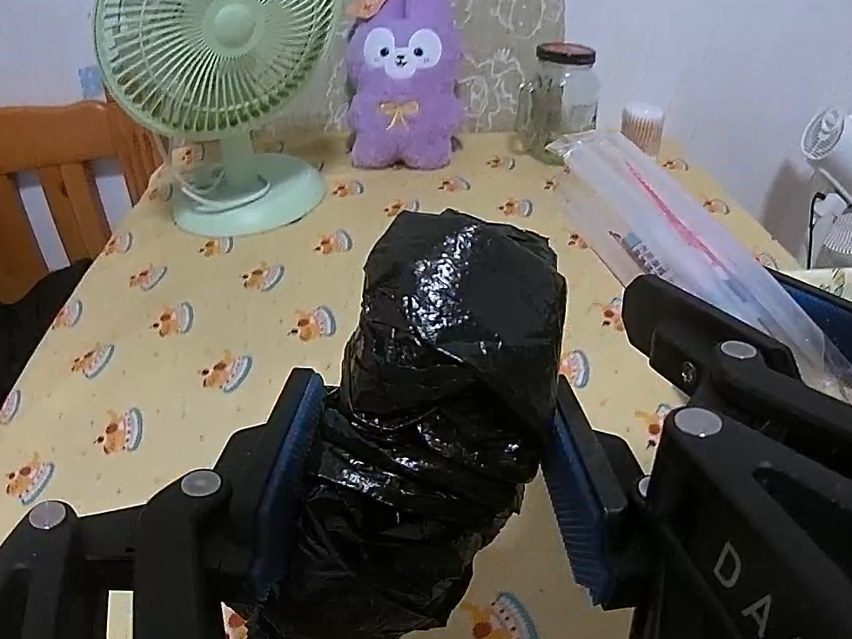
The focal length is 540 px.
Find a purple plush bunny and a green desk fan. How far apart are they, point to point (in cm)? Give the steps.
Purple plush bunny: at (400, 53), depth ≈ 58.6 cm
Green desk fan: at (217, 3), depth ≈ 35.8 cm
Offset in the image plane ≈ 13.5 cm
Depth offset = 58.6 - 35.8 = 22.8 cm
Total distance = sqrt(offset in the image plane^2 + depth offset^2) = sqrt(13.5^2 + 22.8^2) = 26.5 cm
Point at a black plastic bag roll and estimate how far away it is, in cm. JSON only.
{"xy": [439, 411], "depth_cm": 9.1}
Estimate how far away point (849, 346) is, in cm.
9.3
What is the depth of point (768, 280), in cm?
11.0
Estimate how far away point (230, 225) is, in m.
0.51
